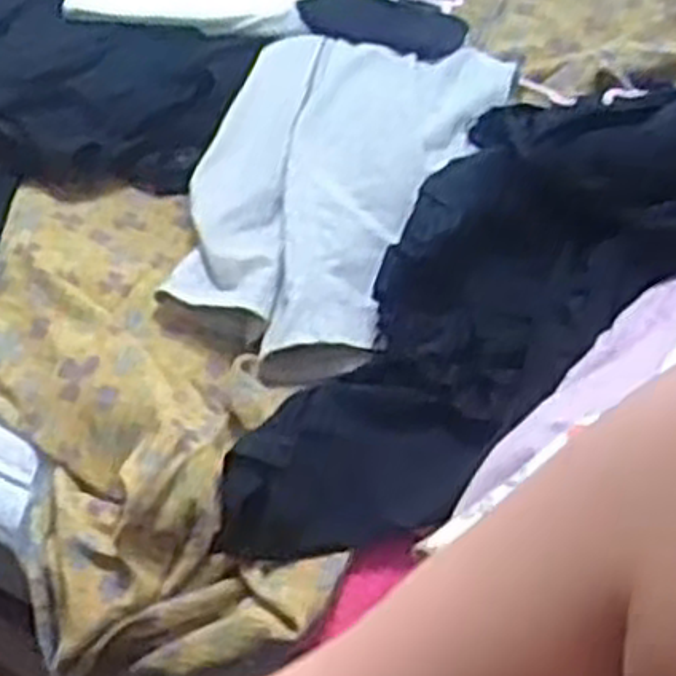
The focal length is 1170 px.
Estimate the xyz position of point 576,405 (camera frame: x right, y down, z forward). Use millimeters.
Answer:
(217, 62, 1061)

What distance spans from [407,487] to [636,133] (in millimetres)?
492

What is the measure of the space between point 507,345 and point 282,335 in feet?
0.719

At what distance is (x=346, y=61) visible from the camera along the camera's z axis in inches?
53.25

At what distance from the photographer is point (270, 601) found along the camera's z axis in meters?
0.983

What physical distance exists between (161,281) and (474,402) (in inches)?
13.94

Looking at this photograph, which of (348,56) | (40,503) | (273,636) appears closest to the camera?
(273,636)

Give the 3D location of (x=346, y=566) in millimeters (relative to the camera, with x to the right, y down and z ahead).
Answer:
(8, 198, 1009)

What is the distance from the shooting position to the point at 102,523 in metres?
1.026

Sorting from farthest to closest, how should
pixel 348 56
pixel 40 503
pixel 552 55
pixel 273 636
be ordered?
pixel 552 55, pixel 348 56, pixel 40 503, pixel 273 636

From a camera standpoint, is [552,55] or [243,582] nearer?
[243,582]

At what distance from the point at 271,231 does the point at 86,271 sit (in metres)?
0.192

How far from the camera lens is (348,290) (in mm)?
1142

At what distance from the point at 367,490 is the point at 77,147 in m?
0.538

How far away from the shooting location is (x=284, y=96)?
4.345 ft

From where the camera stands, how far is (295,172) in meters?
1.209

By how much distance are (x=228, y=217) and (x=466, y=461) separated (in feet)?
1.175

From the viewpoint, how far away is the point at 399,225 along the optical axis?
3.846 feet

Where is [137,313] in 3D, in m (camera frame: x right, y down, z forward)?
(-0.201, -0.024, 1.188)

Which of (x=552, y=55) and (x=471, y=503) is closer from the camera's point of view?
(x=471, y=503)

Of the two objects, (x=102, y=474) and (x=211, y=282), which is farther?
(x=211, y=282)

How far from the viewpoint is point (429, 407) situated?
43.37 inches

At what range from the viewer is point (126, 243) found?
1.257 m
